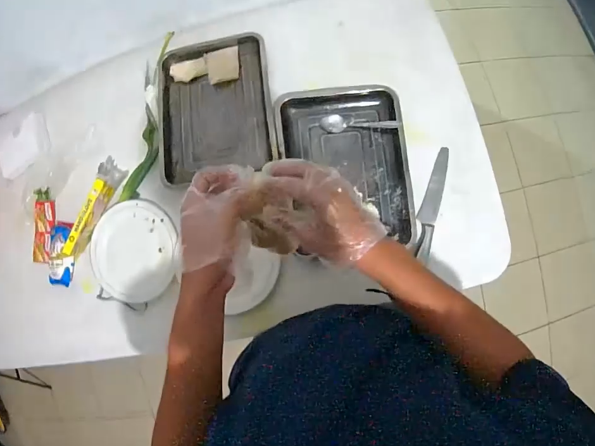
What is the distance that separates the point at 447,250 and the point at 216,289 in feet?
1.688

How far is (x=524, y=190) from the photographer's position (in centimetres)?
143.6

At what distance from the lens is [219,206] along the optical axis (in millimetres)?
420

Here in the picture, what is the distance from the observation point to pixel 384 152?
791 mm

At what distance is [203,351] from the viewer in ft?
1.332

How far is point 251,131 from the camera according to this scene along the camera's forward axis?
82.3 cm

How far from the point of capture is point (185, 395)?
39.4cm

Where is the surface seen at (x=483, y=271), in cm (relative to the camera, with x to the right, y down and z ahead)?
(38.6, 9.7, 73.9)

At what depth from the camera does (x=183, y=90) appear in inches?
33.31

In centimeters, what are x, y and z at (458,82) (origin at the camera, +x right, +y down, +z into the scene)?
(35.3, -31.2, 76.5)

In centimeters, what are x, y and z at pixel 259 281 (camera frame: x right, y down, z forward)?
(-7.3, 11.3, 74.6)

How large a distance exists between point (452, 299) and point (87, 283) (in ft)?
2.575

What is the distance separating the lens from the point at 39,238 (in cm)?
85.0

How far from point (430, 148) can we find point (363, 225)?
429mm

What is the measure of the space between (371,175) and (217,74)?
0.414m

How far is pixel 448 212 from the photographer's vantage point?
758 millimetres

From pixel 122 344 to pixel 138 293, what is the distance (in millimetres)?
141
